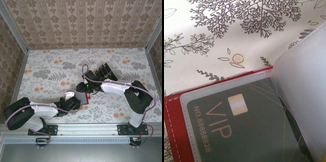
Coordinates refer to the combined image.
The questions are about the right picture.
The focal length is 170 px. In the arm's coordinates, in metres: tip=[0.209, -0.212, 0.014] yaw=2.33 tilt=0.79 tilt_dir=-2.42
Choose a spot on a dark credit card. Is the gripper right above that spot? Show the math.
Dark credit card: at (249, 142)
Spot straight below the gripper: (249, 161)
Error right in the picture ≈ 0.000 m
Error up in the picture ≈ 0.009 m
Picture right, in the arm's axes = (cos(yaw), sin(yaw)) = (cos(2.33), sin(2.33)) = (-0.688, 0.725)
Picture up, in the arm's axes = (-sin(yaw), cos(yaw)) = (-0.725, -0.688)
Move = error right × picture right + error up × picture up = 0.000 × (-0.688, 0.725) + 0.009 × (-0.725, -0.688) = (-0.007, -0.006) m
Target = tip + move = (0.209, -0.212) + (-0.007, -0.006) = (0.202, -0.218) m
Distance to move = √((-0.007)² + (-0.006)²) = 0.009 m
Lined up (within 0.02 m)? 0.009 < 0.02, so yes
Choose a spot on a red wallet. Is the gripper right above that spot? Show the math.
Red wallet: at (175, 128)
Spot straight below the gripper: (249, 161)
Error right in the picture ≈ -0.041 m
Error up in the picture ≈ 0.017 m
Picture right, in the arm's axes = (cos(yaw), sin(yaw)) = (cos(2.33), sin(2.33)) = (-0.688, 0.725)
Picture up, in the arm's axes = (-sin(yaw), cos(yaw)) = (-0.725, -0.688)
Move = error right × picture right + error up × picture up = -0.041 × (-0.688, 0.725) + 0.017 × (-0.725, -0.688) = (0.016, -0.041) m
Target = tip + move = (0.209, -0.212) + (0.016, -0.041) = (0.225, -0.253) m
Distance to move = √(0.016² + (-0.041)²) = 0.044 m
Lined up (within 0.02 m)? 0.044 ≥ 0.02, so no
